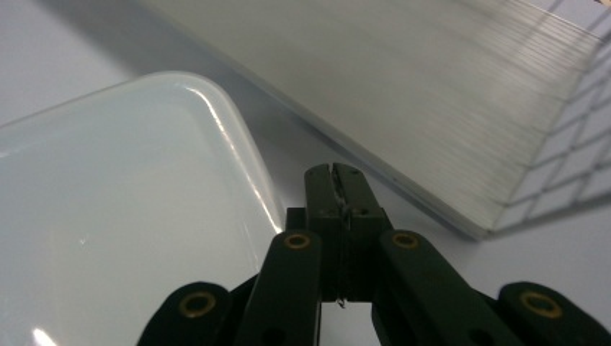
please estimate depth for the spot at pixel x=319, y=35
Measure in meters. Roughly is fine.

0.20 metres

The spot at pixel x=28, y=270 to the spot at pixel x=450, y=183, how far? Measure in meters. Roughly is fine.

0.22 metres

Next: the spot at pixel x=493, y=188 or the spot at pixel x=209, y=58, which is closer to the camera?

the spot at pixel x=493, y=188

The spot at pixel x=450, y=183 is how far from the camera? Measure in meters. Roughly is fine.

0.16 metres

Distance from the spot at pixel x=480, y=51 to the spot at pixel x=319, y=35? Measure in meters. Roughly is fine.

0.10 metres

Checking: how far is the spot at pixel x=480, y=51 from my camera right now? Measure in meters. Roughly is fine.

0.19 metres

